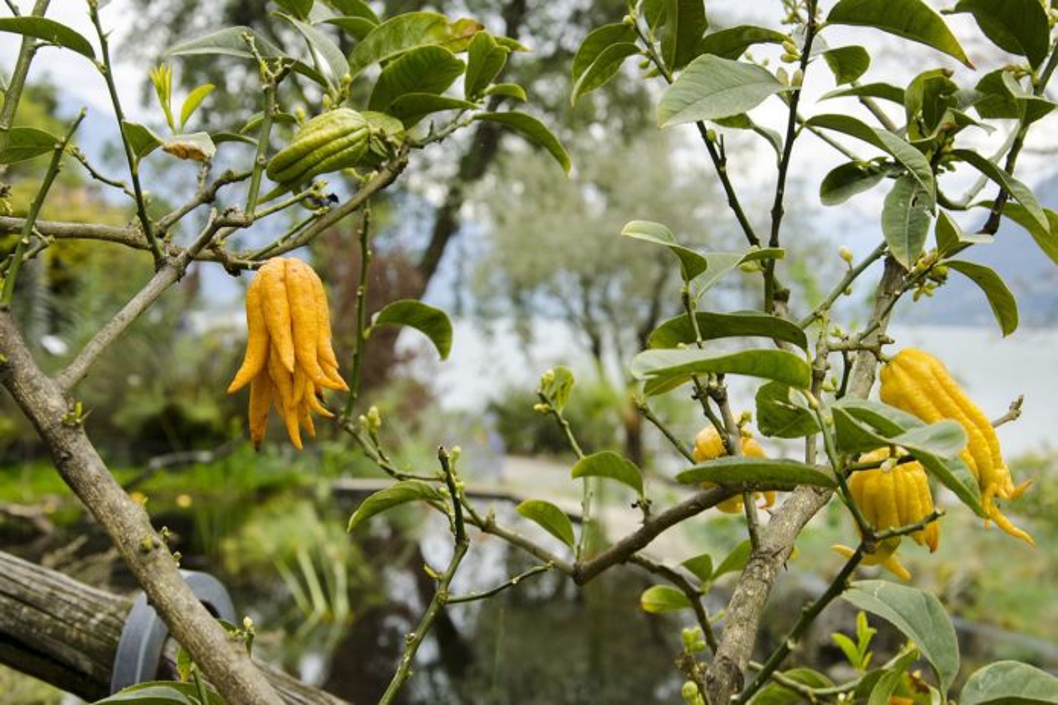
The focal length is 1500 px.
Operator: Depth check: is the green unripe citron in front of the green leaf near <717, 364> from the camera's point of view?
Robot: no
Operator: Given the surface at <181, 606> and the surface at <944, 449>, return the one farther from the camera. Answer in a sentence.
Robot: That would be the surface at <181, 606>.
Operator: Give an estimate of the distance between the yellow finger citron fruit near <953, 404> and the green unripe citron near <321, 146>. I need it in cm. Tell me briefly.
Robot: ~45.1 cm
